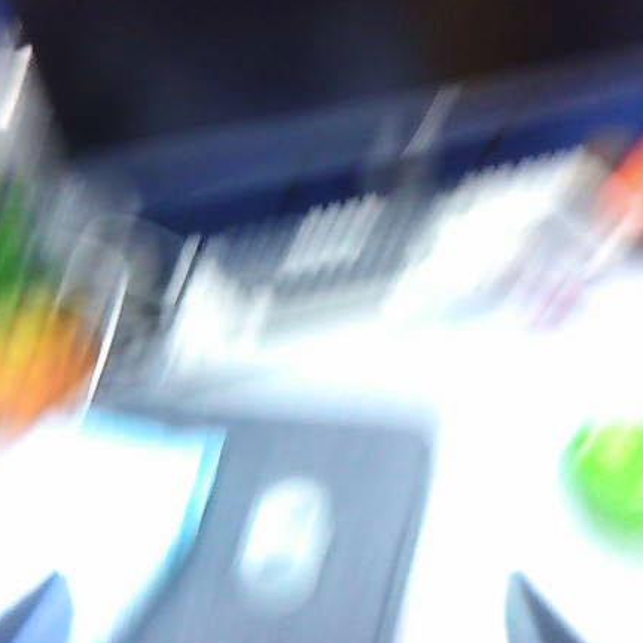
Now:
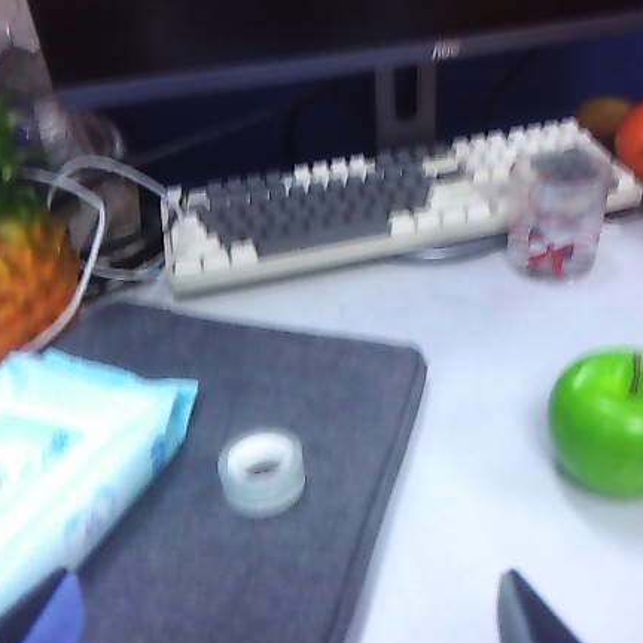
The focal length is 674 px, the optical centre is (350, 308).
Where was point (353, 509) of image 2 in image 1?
[367, 602]
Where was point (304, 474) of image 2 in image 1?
[317, 568]
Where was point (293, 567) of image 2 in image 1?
out of view
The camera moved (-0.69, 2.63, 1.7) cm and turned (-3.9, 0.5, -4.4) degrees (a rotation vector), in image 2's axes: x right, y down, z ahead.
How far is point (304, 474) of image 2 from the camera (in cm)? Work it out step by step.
In image 1: (317, 568)
Lens distortion: small
With the camera's turn undone = (317, 568) rotated by (3.9, -0.5, 4.4) degrees = (294, 513)
Parallax in y = 513 - 474 = 39 px
Pixels from centre = 513 - 308 = 205 px
Depth = (focal length * move down - pixels from centre * move ahead) / parallax = (674 * 2.63 - 205 * 1.7) / 39 = (1772.62 - 348.5) / 39 = 1424.12 / 39 = 36.5 cm
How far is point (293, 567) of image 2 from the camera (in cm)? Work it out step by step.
In image 1: out of view, so can't triangulate
Depth ≈ 32.5 cm
